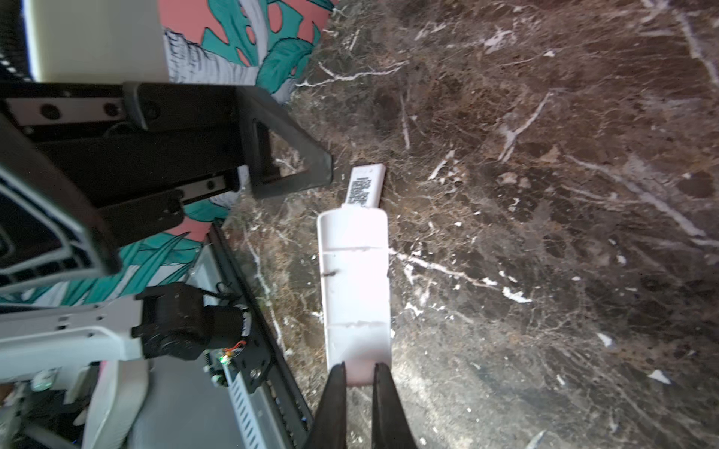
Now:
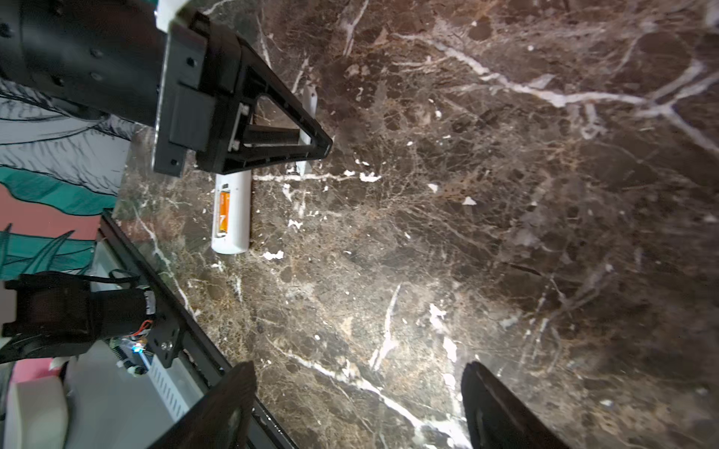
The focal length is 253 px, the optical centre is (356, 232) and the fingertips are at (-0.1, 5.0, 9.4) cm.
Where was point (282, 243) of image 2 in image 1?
[395, 322]
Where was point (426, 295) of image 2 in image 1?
out of view
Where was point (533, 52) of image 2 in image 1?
out of view
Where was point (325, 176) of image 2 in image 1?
[458, 274]
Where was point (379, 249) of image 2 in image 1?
[518, 379]
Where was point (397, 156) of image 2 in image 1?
[557, 287]
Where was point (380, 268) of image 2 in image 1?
[517, 401]
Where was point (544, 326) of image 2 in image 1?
out of view
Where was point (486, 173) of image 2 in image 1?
[690, 353]
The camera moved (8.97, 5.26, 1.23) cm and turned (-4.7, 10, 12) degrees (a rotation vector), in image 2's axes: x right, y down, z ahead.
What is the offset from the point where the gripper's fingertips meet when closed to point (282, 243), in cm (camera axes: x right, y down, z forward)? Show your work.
Match in image 1: (395, 322)
Lens distortion: small
With the camera's turn undone = (395, 322) rotated by (4.7, -10, -12) degrees = (365, 293)
Shift in x = 365 − 282 = 83 px
Pixels from centre = 365 − 356 = 9 px
Depth = (focal length × move right − pixels from centre × move ahead) / shift = (253 × 8.97 − 9 × 1.23) / 83 = (2269.41 − 11.07) / 83 = 2258.34 / 83 = 27.2 cm
Right of the camera = (x − centre x) × depth / focal length = (282 − 356) × 27.2 / 253 = -8.0 cm
Down from the camera = (y − centre y) × depth / focal length = (243 − 232) × 27.2 / 253 = 1.2 cm
Offset = (right, down, depth) − fingertips = (-8.0, 1.2, 27.2) − (-0.1, 5.0, 9.4) = (-7.9, -3.8, 17.8) cm
Would closing now pinch that exact spot? no
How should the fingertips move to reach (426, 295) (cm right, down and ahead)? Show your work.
Match in image 1: out of view, so can't triangulate
Depth by eye ≈ 19.1 cm
Right of the camera ≈ 5.3 cm
Down from the camera ≈ 4.5 cm
Offset = (right, down, depth) − fingertips = (5.3, 4.5, 19.1) − (-0.1, 5.0, 9.4) = (5.4, -0.5, 9.7) cm
Would closing now pinch that exact spot? no
